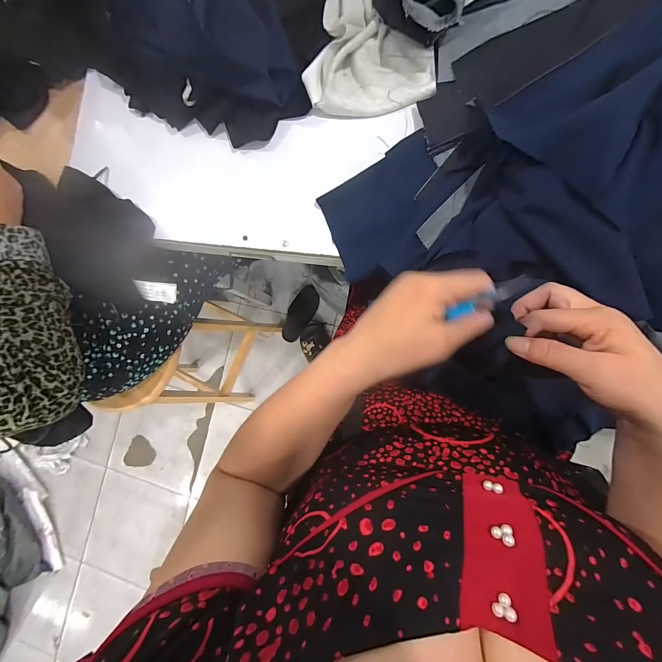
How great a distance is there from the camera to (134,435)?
1.349 metres

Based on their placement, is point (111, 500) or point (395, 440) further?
point (111, 500)

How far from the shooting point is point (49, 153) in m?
0.574

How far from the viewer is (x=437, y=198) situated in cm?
43.4

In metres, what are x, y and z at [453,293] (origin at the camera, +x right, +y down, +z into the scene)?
(0.087, -0.027, 0.226)

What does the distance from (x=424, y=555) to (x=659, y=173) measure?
0.434 meters

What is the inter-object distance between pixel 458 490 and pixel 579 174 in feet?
1.110

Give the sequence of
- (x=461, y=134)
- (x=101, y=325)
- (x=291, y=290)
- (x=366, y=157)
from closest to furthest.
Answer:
1. (x=461, y=134)
2. (x=366, y=157)
3. (x=101, y=325)
4. (x=291, y=290)

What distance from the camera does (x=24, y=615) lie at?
1.428m

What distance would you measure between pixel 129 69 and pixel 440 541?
70.7 cm

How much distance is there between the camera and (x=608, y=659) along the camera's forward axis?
14.5cm

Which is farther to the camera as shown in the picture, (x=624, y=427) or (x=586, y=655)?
(x=624, y=427)

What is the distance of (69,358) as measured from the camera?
376 mm

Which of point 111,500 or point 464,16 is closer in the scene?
point 464,16

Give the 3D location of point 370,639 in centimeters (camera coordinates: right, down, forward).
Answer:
(1.9, 15.1, 15.7)

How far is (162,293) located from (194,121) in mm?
291

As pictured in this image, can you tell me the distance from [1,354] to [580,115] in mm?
616

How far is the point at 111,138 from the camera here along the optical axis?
0.570 meters

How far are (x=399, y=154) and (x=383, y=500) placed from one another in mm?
458

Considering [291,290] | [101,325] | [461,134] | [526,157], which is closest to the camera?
[526,157]

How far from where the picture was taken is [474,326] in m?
0.240

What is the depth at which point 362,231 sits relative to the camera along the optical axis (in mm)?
467

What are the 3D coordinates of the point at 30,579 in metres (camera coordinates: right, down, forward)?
(-1.291, 1.070, 1.378)
